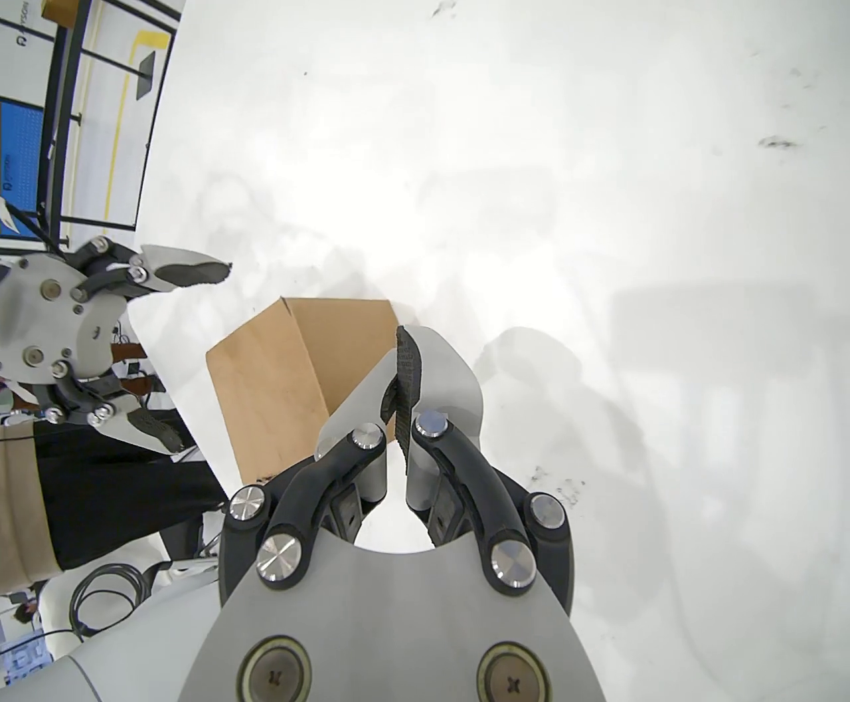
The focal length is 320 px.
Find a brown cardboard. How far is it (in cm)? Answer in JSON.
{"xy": [281, 373], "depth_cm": 14.6}
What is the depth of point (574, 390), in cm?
14.7
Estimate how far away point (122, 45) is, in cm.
208.3
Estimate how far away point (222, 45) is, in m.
0.291
